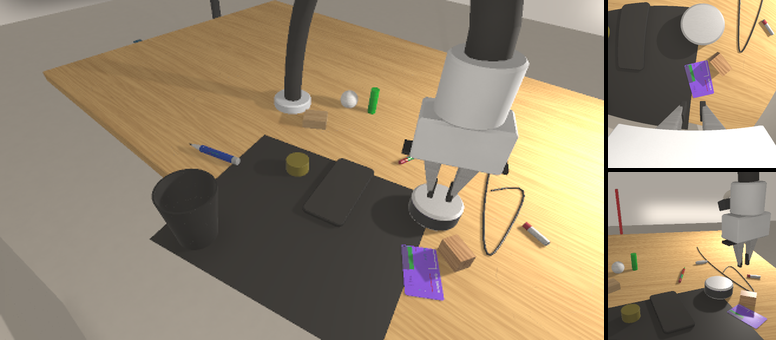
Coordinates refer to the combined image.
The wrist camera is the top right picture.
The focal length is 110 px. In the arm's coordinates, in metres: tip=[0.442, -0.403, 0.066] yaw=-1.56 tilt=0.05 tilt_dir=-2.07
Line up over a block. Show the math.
Block: pixel (720, 64)
Where the gripper would land: (693, 72)
Error right in the image ≈ 0.055 m
Error up in the image ≈ 0.025 m
Image right, in the arm's axes = (cos(yaw), sin(yaw)) = (cos(-1.56), sin(-1.56)) = (0.011, -1.000)
Image up, in the arm's axes = (-sin(yaw), cos(yaw)) = (1.000, 0.011)
Move = error right * image right + error up * image up = 0.055 * (0.011, -1.000) + 0.025 * (1.000, 0.011) = (0.026, -0.055) m
Goal = tip + move = (0.442, -0.403) + (0.026, -0.055) = (0.468, -0.458) m
Distance to move = sqrt(0.026^2 + (-0.055)^2) = 0.061 m
Already lined up (within 0.02 m)? 0.061 >= 0.02, so no
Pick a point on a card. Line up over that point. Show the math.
Card: pixel (699, 78)
Where the gripper would land: (693, 72)
Error right in the image ≈ 0.013 m
Error up in the image ≈ -0.015 m
Image right, in the arm's axes = (cos(yaw), sin(yaw)) = (cos(-1.56), sin(-1.56)) = (0.011, -1.000)
Image up, in the arm's axes = (-sin(yaw), cos(yaw)) = (1.000, 0.011)
Move = error right * image right + error up * image up = 0.013 * (0.011, -1.000) + (-0.015) * (1.000, 0.011) = (-0.015, -0.013) m
Goal = tip + move = (0.442, -0.403) + (-0.015, -0.013) = (0.427, -0.416) m
Distance to move = sqrt((-0.015)^2 + (-0.013)^2) = 0.01985 m
Already lined up (within 0.02 m)? 0.01985 < 0.02, so yes
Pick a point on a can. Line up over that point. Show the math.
Can: pixel (702, 24)
Where the gripper would land: (693, 72)
Error right in the image ≈ 0.019 m
Error up in the image ≈ 0.105 m
Image right, in the arm's axes = (cos(yaw), sin(yaw)) = (cos(-1.56), sin(-1.56)) = (0.011, -1.000)
Image up, in the arm's axes = (-sin(yaw), cos(yaw)) = (1.000, 0.011)
Move = error right * image right + error up * image up = 0.019 * (0.011, -1.000) + 0.105 * (1.000, 0.011) = (0.105, -0.018) m
Goal = tip + move = (0.442, -0.403) + (0.105, -0.018) = (0.547, -0.421) m
Distance to move = sqrt(0.105^2 + (-0.018)^2) = 0.107 m
Already lined up (within 0.02 m)? 0.107 >= 0.02, so no
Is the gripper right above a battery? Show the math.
Battery: pixel (767, 27)
Where the gripper would land: (693, 72)
Error right in the image ≈ 0.179 m
Error up in the image ≈ 0.117 m
Image right, in the arm's axes = (cos(yaw), sin(yaw)) = (cos(-1.56), sin(-1.56)) = (0.011, -1.000)
Image up, in the arm's axes = (-sin(yaw), cos(yaw)) = (1.000, 0.011)
Move = error right * image right + error up * image up = 0.179 * (0.011, -1.000) + 0.117 * (1.000, 0.011) = (0.119, -0.178) m
Goal = tip + move = (0.442, -0.403) + (0.119, -0.178) = (0.561, -0.581) m
Distance to move = sqrt(0.119^2 + (-0.178)^2) = 0.214 m
Lined up (within 0.02 m)? 0.214 >= 0.02, so no
